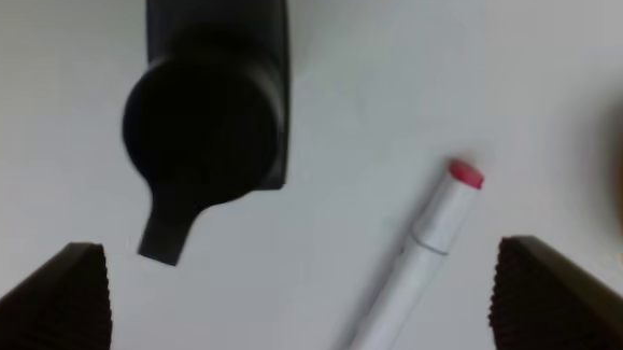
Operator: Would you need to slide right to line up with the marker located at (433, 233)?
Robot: yes
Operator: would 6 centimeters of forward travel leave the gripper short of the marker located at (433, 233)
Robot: yes
